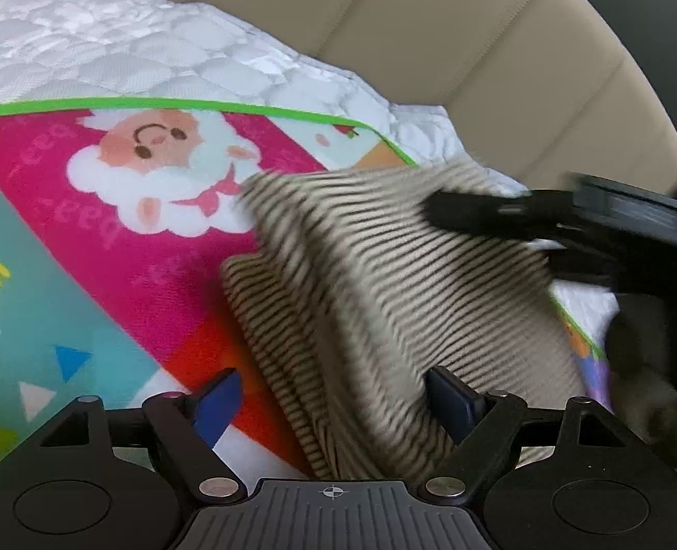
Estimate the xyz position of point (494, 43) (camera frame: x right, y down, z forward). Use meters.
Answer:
(0.199, -0.294, 0.397)

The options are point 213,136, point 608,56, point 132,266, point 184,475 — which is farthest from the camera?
point 608,56

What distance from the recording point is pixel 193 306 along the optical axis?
0.500 ft

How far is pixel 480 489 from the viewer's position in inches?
2.36

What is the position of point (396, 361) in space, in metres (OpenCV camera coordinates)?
(0.019, 0.028, 0.123)

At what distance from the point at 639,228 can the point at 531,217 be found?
1.59 inches

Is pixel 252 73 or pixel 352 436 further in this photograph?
pixel 252 73

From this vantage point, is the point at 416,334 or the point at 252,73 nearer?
the point at 416,334

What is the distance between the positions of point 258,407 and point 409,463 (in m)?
0.063

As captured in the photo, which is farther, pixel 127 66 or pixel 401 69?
pixel 401 69

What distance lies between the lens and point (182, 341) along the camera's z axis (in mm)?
141

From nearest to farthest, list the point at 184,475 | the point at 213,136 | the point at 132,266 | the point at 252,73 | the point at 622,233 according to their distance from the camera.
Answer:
the point at 184,475
the point at 622,233
the point at 132,266
the point at 213,136
the point at 252,73

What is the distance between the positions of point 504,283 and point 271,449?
110 mm

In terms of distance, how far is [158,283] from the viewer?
14.9 cm

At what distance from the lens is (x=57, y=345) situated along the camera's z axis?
0.110 m

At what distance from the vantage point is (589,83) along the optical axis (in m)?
0.416

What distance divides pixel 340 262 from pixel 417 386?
49mm

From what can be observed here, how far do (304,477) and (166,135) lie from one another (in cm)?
19.3

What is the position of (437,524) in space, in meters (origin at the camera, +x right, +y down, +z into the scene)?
(0.016, 0.039, 0.050)

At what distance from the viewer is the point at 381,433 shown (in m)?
0.112

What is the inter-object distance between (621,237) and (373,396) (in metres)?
0.102

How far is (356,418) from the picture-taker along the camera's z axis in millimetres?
120

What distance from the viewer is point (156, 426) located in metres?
0.078
